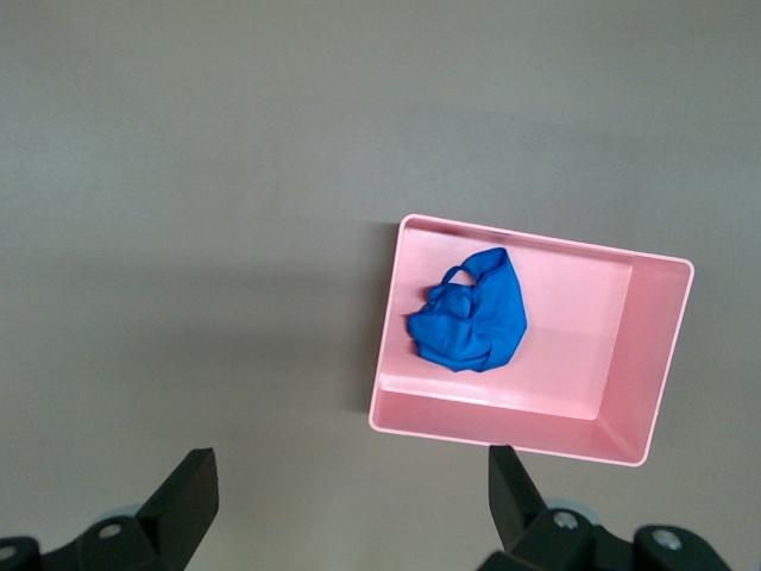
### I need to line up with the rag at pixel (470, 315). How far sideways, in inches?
right by 4.7

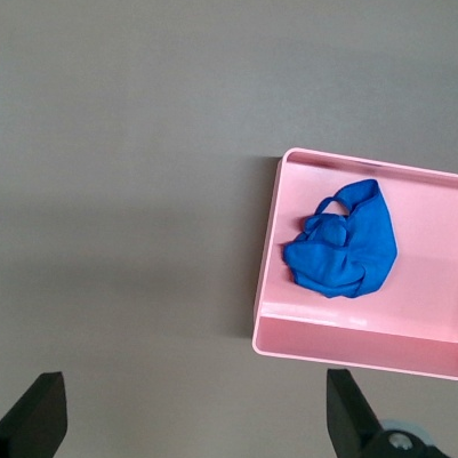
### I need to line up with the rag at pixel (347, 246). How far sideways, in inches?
right by 6.7

